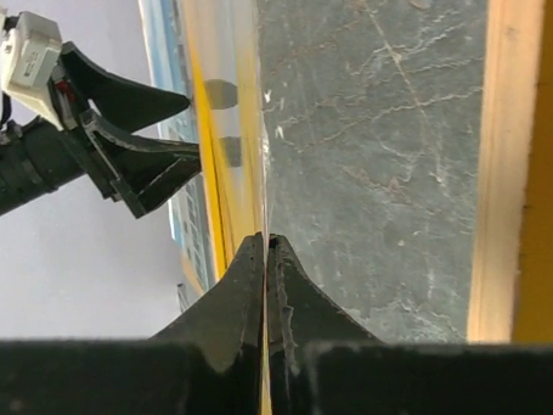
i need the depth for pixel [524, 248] 12.1 centimeters
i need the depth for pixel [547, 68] 10.6 centimeters
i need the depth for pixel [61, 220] 84.9 centimeters
